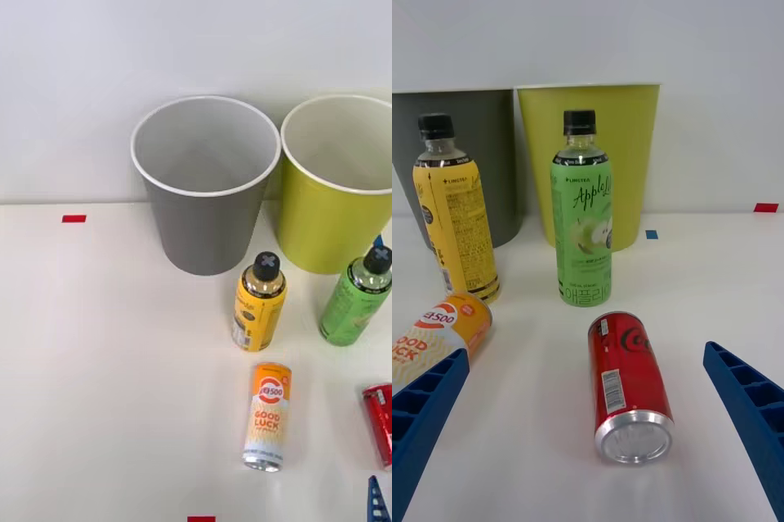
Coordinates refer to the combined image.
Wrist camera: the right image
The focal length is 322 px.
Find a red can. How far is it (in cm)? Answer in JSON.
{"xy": [628, 389], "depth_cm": 20.1}
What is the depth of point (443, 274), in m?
0.350
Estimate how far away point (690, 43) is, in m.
0.488
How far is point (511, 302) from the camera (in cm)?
38.5
